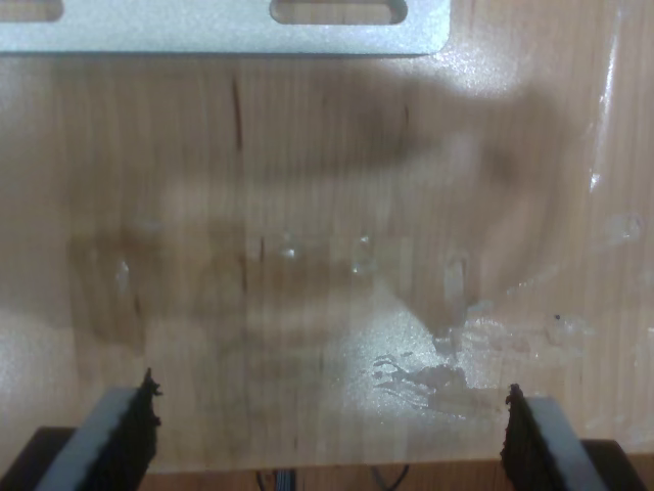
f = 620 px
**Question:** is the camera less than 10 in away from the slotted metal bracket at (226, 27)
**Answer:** yes

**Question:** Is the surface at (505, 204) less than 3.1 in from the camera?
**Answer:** no

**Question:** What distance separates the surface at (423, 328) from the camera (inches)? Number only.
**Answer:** 6.6

